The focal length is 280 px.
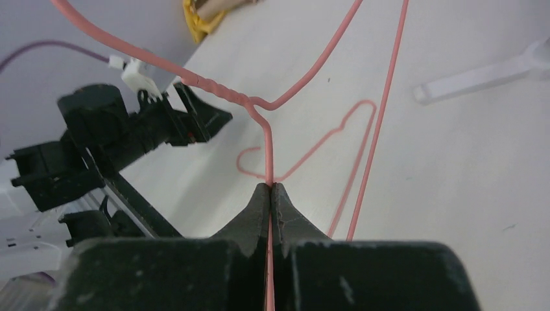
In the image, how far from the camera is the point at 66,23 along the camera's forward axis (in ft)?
1.859

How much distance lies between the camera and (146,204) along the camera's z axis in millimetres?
604

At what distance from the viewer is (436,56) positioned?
496 mm

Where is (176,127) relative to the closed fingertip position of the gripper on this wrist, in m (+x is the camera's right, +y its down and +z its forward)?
(-0.152, -0.062, 0.291)

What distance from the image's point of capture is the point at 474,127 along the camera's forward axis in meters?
0.432

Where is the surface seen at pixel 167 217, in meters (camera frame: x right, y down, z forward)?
(-0.218, 0.125, 0.572)

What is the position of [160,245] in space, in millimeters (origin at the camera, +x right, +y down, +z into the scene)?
(-14, 11, 34)

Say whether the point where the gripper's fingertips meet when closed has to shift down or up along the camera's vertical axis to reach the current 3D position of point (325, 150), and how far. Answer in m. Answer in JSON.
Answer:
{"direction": "up", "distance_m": 0.027}

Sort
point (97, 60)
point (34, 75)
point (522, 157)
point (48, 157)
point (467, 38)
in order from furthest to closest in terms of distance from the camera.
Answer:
point (97, 60)
point (34, 75)
point (467, 38)
point (522, 157)
point (48, 157)

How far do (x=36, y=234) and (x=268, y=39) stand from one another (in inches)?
22.38

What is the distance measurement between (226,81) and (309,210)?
14.24 inches

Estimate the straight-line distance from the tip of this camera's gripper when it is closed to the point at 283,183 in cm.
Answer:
36.2

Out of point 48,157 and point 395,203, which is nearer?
point 48,157

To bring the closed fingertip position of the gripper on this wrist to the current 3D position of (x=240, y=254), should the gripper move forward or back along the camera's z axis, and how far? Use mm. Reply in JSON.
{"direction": "back", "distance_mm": 109}

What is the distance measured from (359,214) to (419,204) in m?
0.089

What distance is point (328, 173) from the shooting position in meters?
0.487

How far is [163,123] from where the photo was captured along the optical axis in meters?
0.428

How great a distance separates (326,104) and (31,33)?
1.910ft

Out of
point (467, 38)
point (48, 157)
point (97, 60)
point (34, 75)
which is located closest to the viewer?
point (48, 157)

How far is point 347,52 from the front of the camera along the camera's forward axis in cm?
56.4

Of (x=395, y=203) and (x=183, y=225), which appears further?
(x=183, y=225)

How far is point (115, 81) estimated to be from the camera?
0.692 m

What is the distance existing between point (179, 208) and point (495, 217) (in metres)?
0.532

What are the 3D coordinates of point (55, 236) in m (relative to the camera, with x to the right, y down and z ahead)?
(-0.328, 0.121, 0.418)

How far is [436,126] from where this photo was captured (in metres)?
0.453

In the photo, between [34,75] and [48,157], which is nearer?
[48,157]

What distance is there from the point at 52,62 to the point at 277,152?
1.659 feet
